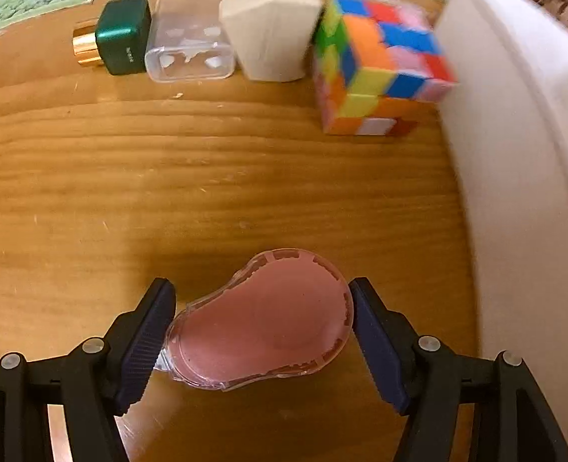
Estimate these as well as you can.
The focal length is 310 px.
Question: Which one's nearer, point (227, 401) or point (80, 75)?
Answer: point (227, 401)

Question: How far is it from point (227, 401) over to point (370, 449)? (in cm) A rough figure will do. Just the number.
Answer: 8

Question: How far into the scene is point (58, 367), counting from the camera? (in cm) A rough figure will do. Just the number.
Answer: 6

